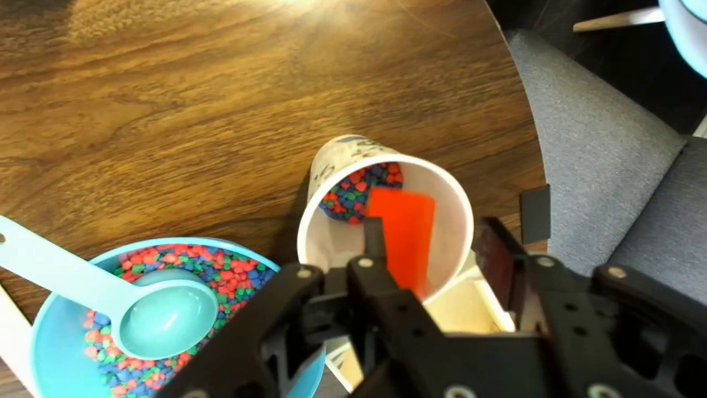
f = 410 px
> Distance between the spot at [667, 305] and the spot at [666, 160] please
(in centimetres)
My estimate is 109.2 cm.
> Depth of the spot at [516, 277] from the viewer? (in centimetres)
13.1 cm from the camera.
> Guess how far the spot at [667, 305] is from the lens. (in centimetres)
Approximately 10.3 cm.
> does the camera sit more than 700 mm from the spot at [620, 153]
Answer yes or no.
Yes
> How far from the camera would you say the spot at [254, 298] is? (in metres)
It's roughly 0.106 m from the lens.
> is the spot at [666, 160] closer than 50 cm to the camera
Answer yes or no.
No
